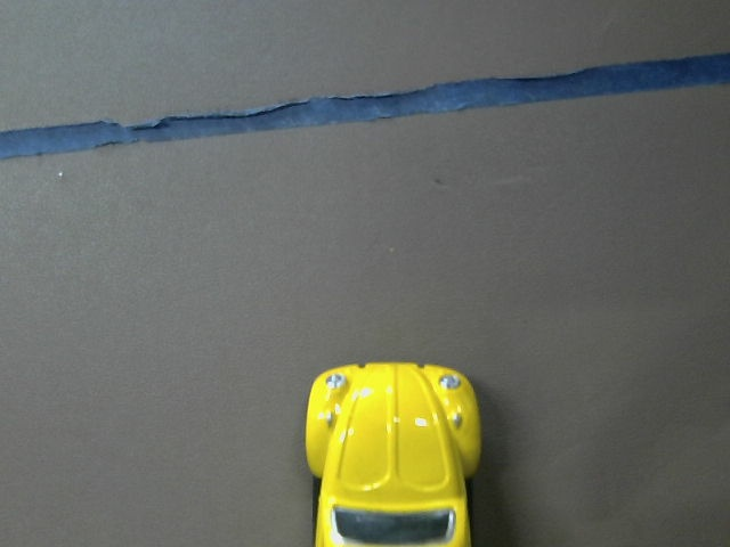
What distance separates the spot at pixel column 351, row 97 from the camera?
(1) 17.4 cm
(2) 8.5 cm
1
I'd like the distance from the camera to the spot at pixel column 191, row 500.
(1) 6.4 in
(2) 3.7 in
1
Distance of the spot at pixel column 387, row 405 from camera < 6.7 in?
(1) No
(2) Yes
2
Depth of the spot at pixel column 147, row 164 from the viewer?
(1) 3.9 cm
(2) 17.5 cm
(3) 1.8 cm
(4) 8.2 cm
2
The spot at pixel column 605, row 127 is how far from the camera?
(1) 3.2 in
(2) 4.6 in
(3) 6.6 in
3
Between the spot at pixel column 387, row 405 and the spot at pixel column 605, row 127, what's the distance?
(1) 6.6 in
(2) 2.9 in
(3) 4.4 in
3
